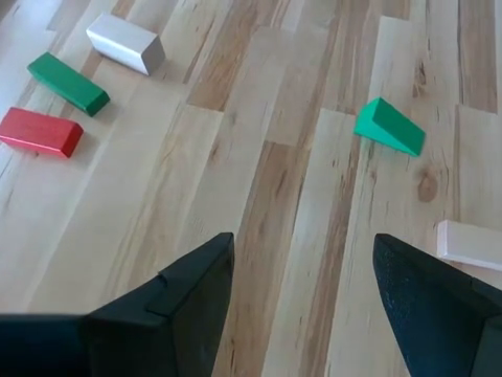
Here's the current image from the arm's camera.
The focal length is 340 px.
1. Give me the longest visible dimension of the red block at (x=44, y=134).
65 mm
2. How far would I have to move to get from the green block at (x=74, y=88) to the red block at (x=44, y=134) in a straight line?
51 mm
3. What is the maximum extent of the green block at (x=74, y=88)?
78 mm
4. Width across the green block at (x=74, y=88), please.
26 mm
5. Quick check: the red block at (x=44, y=134) wider than 20 mm?
yes
6. Please tell me the depth of the red block at (x=44, y=134) as seen from the camera.
287 mm
